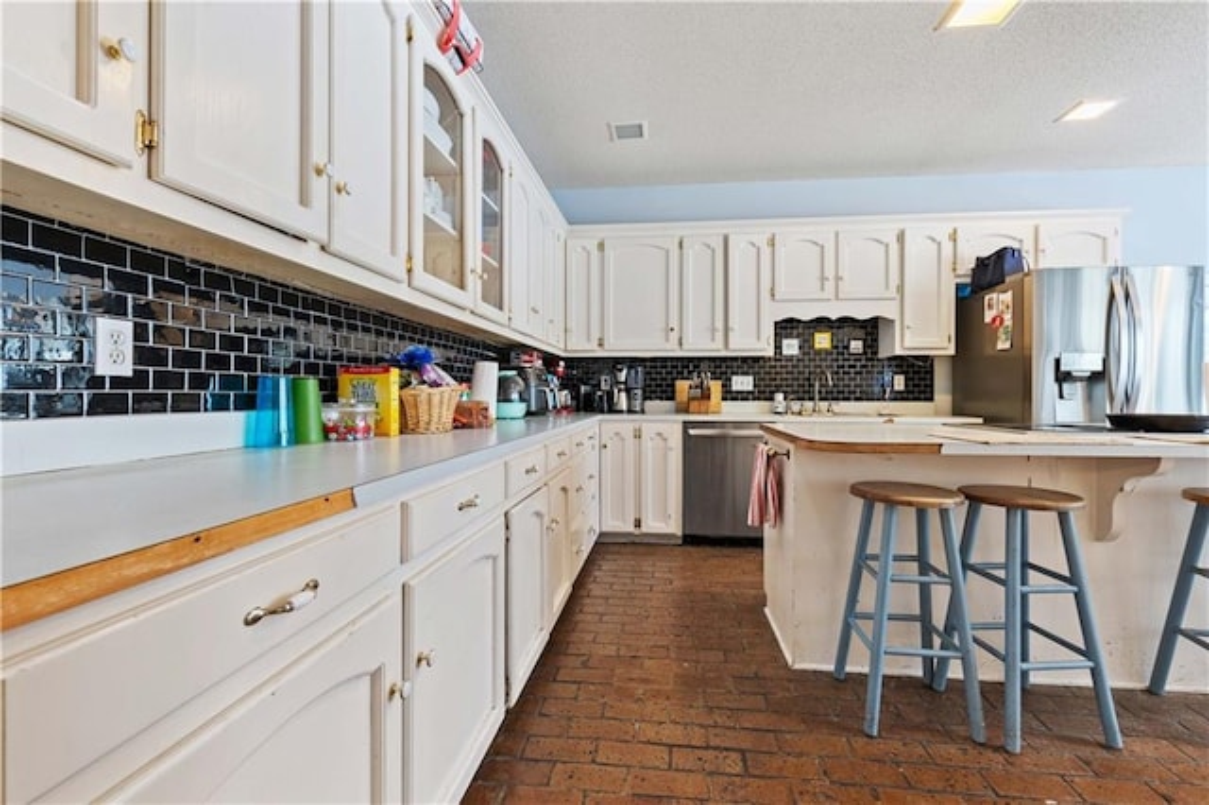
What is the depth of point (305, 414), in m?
1.46
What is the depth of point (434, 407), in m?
1.82
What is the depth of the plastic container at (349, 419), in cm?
157.5
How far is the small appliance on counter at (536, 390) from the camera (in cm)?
320.9
